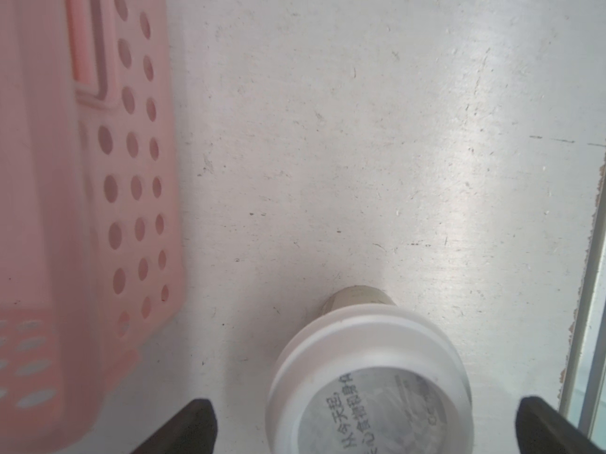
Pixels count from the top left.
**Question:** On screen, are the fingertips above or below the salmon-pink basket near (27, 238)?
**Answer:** below

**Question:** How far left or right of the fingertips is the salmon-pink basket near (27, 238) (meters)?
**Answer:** 0.159 m to the left

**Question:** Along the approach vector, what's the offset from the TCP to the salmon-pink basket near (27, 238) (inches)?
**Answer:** approximately 2.9 in

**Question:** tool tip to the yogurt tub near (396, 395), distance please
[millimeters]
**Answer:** approximately 16 mm

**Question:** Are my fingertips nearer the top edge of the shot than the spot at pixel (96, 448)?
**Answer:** yes

